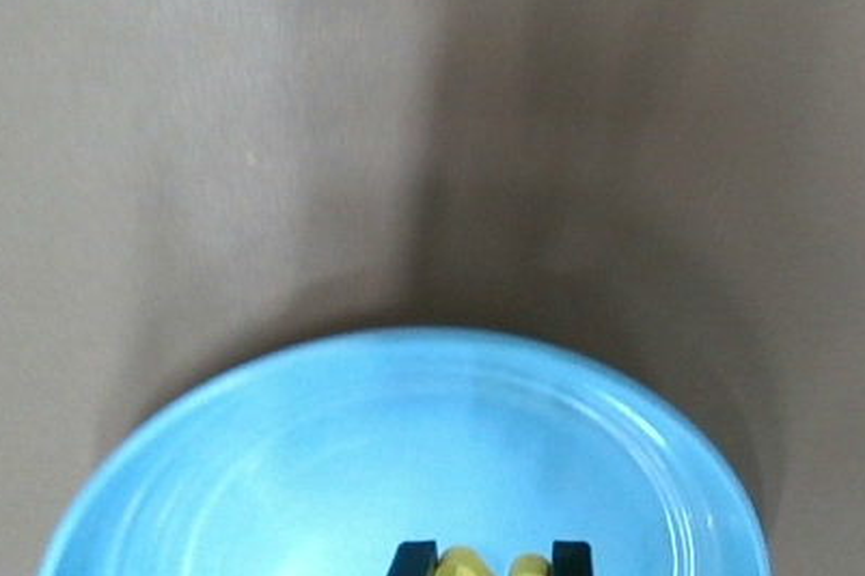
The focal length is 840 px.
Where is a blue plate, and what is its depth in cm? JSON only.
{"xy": [246, 523], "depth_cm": 22.5}
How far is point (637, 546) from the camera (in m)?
0.243
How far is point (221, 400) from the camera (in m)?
0.197
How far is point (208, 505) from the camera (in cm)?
22.0
